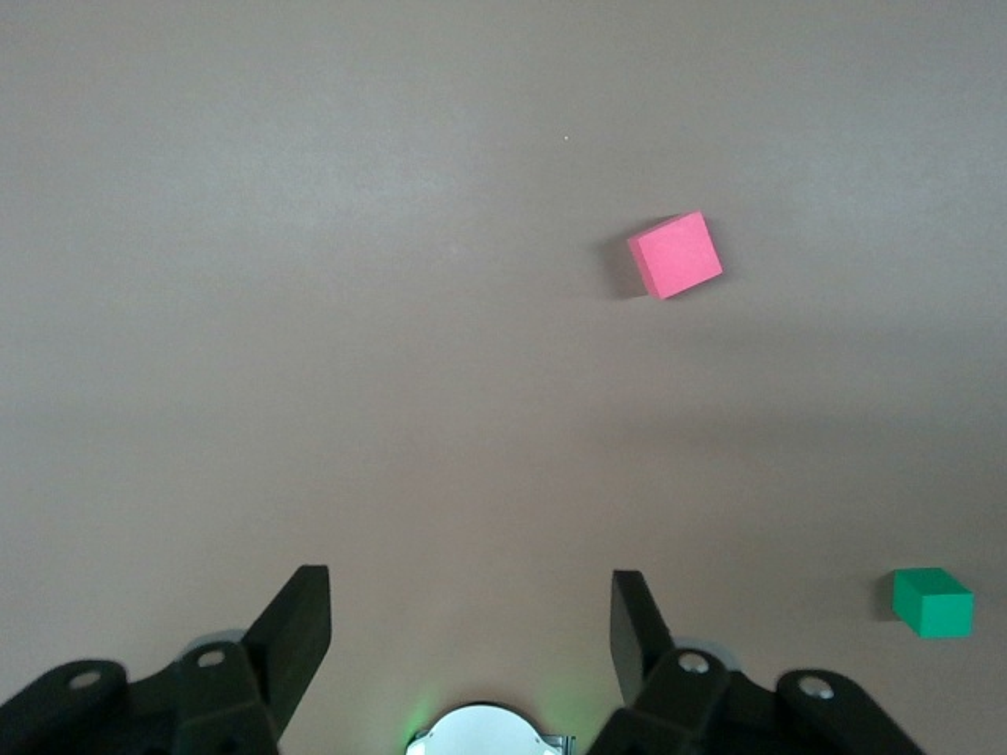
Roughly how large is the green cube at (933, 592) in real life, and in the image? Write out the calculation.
Real size ≈ 7.1 cm
Edges: (933, 568), (933, 637)
Apparent size = 637 − 568 = 69 px
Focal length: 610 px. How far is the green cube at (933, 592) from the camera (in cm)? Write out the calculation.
Depth = focal length × real size ÷ apparent size = 610 × 7.1 ÷ 69 = 62.8 cm
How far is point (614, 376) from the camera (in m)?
0.622
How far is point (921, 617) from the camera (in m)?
0.616
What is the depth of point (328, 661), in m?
0.713
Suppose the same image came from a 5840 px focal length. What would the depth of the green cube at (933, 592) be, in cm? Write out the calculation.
Depth = focal length × real size ÷ apparent size = 5840 × 7.1 ÷ 69 = 600.9 cm
